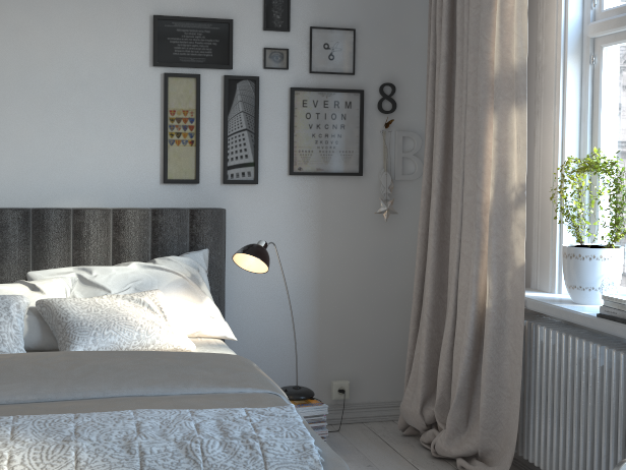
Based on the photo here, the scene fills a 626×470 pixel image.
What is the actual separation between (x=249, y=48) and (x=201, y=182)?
67 centimetres

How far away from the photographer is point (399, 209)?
445cm

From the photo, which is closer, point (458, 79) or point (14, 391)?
point (14, 391)

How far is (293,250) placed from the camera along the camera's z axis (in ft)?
14.1

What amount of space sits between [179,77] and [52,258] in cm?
99

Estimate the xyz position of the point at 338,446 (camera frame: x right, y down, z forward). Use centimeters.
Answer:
(11, 94, 405)

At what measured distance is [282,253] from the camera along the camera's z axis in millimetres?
4294

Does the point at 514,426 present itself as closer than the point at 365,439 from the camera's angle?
Yes

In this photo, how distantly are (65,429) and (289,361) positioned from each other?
227 centimetres

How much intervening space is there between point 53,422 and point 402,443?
2.24 m

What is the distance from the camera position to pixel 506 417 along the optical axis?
359 centimetres

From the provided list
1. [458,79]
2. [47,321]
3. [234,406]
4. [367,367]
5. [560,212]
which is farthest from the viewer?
[367,367]

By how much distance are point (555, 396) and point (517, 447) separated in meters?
0.38

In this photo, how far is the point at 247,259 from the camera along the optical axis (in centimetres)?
373

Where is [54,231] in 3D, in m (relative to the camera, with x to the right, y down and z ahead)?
(-1.11, -0.02, 3.84)

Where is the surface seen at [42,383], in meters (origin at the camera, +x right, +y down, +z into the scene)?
(-0.80, 0.44, 2.66)

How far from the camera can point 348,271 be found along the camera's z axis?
4391mm

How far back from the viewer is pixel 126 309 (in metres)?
3.42

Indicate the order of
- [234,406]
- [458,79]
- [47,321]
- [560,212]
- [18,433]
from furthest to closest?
1. [458,79]
2. [560,212]
3. [47,321]
4. [234,406]
5. [18,433]

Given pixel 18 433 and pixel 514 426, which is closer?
pixel 18 433

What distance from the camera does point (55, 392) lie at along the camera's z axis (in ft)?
8.67

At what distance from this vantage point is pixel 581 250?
3253 mm

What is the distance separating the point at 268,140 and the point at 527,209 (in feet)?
4.07
